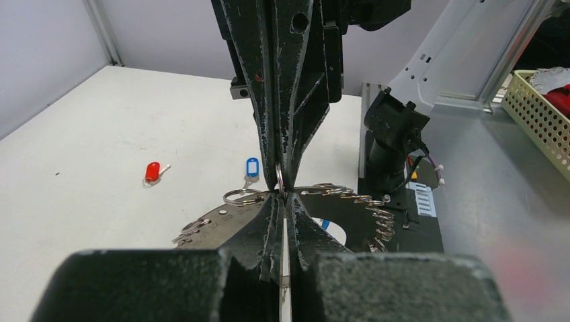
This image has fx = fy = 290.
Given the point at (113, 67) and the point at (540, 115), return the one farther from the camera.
The point at (113, 67) is further away.
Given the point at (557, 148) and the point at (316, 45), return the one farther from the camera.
The point at (557, 148) is further away.
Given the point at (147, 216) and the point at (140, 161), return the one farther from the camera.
The point at (140, 161) is further away.
